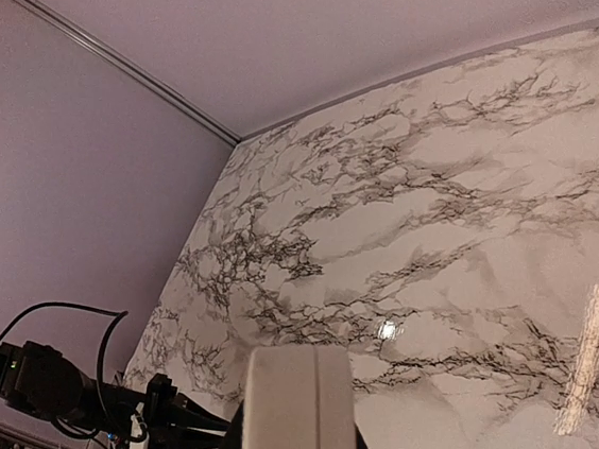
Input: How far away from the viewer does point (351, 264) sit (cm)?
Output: 41.8 centimeters
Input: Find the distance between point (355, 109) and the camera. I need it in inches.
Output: 23.2 inches
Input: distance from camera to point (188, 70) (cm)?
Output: 80.3 centimeters
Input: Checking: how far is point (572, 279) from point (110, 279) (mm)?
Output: 925 millimeters
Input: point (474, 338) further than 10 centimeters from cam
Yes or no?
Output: yes
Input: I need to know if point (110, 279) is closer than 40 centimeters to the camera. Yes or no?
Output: no
